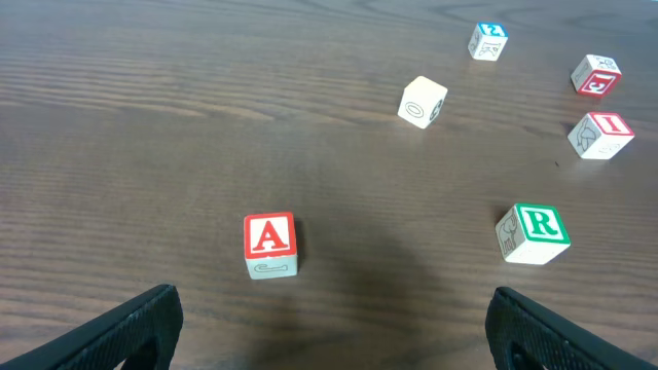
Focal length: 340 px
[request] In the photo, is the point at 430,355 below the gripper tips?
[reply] Yes.
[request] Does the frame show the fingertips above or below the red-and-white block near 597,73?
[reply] Below.
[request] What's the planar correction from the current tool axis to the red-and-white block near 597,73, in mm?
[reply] 279 to the right; 26 up
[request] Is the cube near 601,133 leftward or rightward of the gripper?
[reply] right
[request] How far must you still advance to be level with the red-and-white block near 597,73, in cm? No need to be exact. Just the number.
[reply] 29
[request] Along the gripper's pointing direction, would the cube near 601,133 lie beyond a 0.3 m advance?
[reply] No.
